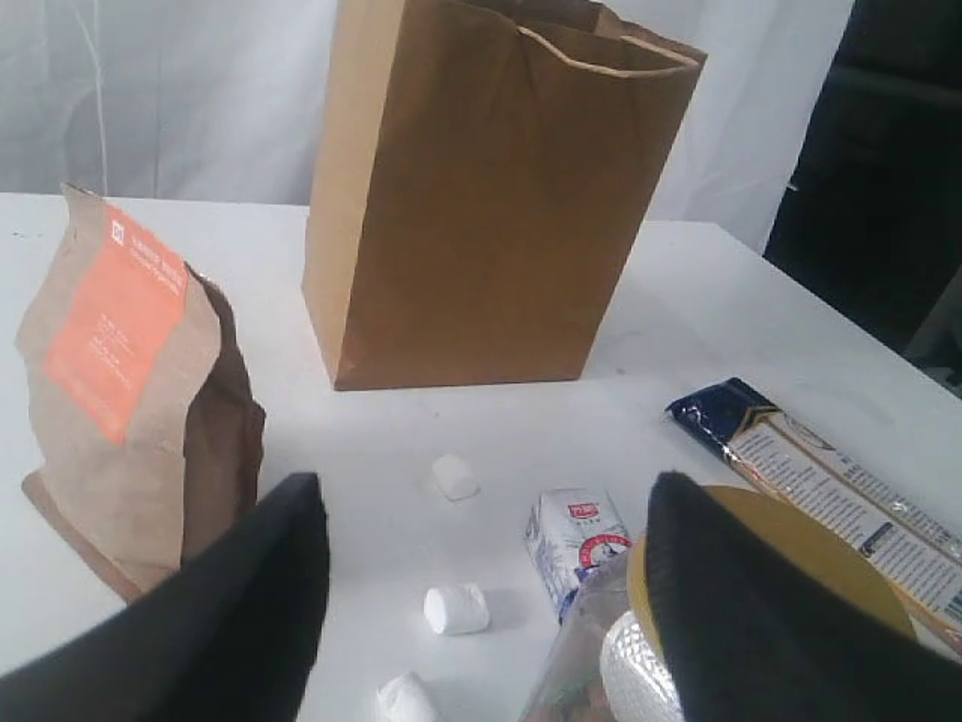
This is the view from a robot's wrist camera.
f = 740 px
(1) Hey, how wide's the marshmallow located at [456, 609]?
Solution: about 33 millimeters
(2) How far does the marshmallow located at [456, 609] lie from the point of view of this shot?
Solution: about 388 millimeters
